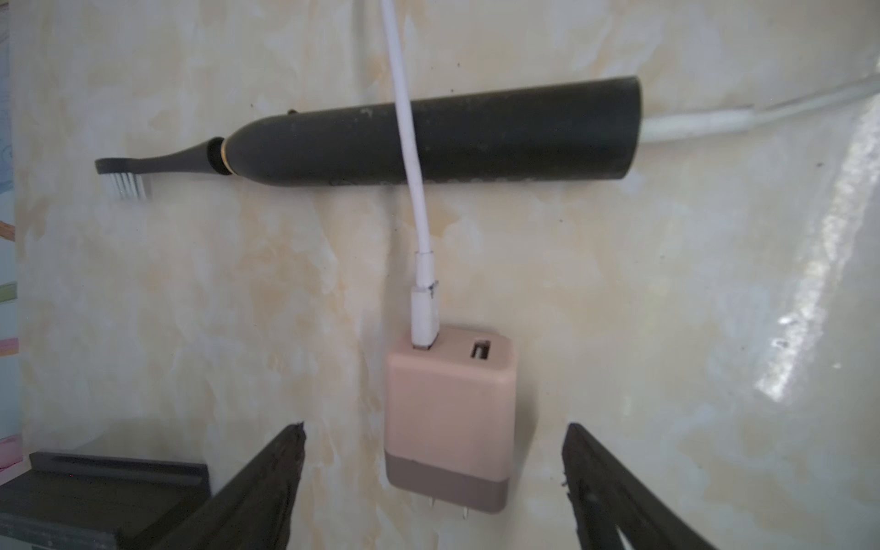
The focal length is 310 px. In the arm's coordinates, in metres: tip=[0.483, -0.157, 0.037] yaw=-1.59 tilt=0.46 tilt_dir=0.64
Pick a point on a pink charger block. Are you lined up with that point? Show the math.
Pink charger block: at (448, 420)
Where the gripper would land: (436, 442)
Error right in the picture ≈ 0.005 m
Error up in the picture ≈ 0.008 m
Picture right, in the arm's axes = (cos(yaw), sin(yaw)) = (cos(-1.59), sin(-1.59)) = (-0.019, -1.000)
Picture up, in the arm's axes = (-sin(yaw), cos(yaw)) = (1.000, -0.019)
Move = error right * picture right + error up * picture up = 0.005 * (-0.019, -1.000) + 0.008 * (1.000, -0.019) = (0.008, -0.005) m
Goal = tip + move = (0.483, -0.157) + (0.008, -0.005) = (0.491, -0.162) m
Distance to move = sqrt(0.008^2 + (-0.005)^2) = 0.009 m
Lined up (within 0.02 m)? 0.009 < 0.02, so yes
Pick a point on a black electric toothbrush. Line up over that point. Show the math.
Black electric toothbrush: at (427, 144)
Where the gripper would land: (436, 442)
Error right in the picture ≈ -0.003 m
Error up in the picture ≈ 0.084 m
Picture right, in the arm's axes = (cos(yaw), sin(yaw)) = (cos(-1.59), sin(-1.59)) = (-0.019, -1.000)
Picture up, in the arm's axes = (-sin(yaw), cos(yaw)) = (1.000, -0.019)
Move = error right * picture right + error up * picture up = -0.003 * (-0.019, -1.000) + 0.084 * (1.000, -0.019) = (0.084, 0.001) m
Goal = tip + move = (0.483, -0.157) + (0.084, 0.001) = (0.567, -0.156) m
Distance to move = sqrt(0.084^2 + 0.001^2) = 0.084 m
Lined up to begin with (within 0.02 m)? 0.084 >= 0.02, so no
